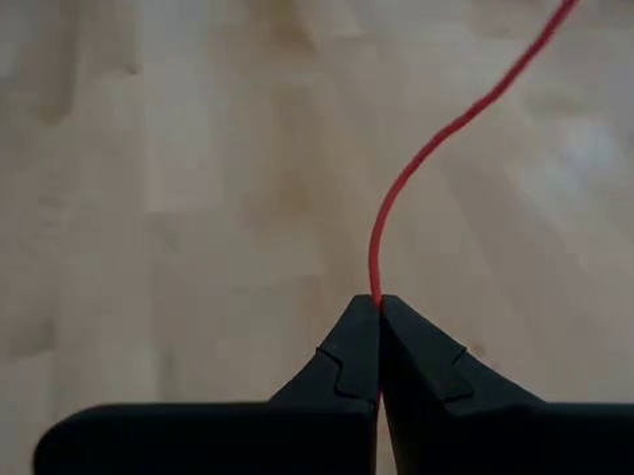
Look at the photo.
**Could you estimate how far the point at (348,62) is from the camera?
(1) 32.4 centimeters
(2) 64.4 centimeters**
1

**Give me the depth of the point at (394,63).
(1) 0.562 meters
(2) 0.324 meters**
2

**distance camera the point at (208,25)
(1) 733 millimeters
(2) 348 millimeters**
2

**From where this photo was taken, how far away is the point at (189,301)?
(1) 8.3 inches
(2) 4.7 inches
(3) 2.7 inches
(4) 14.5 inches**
1

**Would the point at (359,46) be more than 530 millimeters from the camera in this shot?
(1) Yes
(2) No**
2

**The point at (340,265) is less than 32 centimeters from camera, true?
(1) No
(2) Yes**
2

